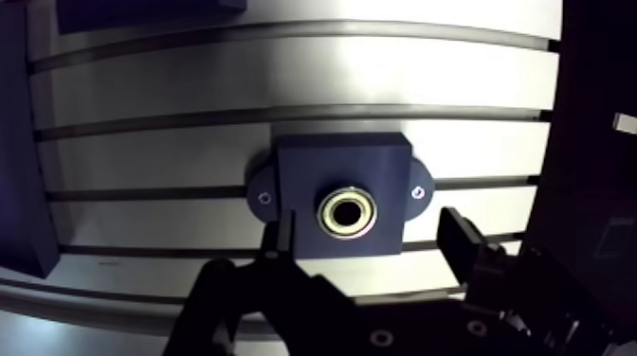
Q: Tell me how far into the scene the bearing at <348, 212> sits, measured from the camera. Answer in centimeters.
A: around 21.1 centimeters
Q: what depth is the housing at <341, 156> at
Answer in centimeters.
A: around 19.7 centimeters
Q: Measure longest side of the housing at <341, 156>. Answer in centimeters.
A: around 11.8 centimeters
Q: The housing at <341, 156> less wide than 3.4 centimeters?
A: no
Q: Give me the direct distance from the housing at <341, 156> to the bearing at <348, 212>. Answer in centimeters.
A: around 3.5 centimeters
